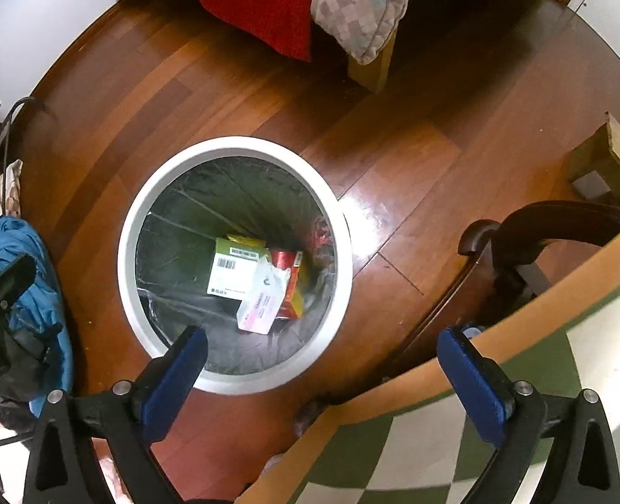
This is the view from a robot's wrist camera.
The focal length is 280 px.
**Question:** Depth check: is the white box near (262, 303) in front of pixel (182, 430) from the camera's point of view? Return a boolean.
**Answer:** True

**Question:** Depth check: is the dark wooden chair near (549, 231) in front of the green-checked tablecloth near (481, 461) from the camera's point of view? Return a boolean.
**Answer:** False

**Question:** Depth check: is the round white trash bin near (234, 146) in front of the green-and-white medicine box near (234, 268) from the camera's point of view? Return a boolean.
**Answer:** True

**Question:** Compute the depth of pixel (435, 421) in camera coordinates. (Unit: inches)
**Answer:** 6.1

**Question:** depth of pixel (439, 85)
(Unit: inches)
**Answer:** 21.2

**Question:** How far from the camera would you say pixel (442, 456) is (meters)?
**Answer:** 0.122

